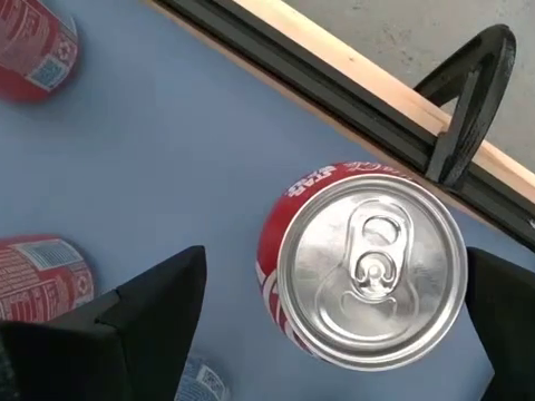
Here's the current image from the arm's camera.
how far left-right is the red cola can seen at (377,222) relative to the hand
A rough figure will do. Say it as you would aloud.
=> right: six millimetres
